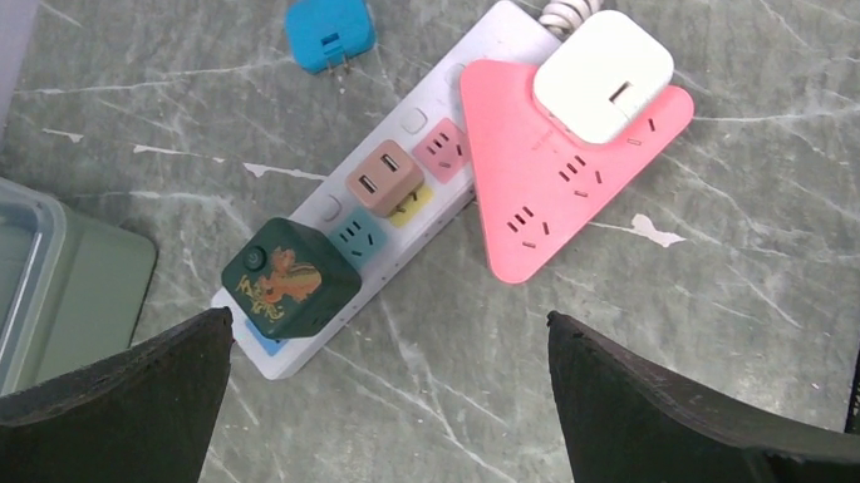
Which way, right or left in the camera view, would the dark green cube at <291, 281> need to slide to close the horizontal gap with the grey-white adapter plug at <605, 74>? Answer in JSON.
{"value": "right"}
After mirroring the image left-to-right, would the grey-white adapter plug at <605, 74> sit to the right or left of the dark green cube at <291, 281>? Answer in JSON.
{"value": "left"}
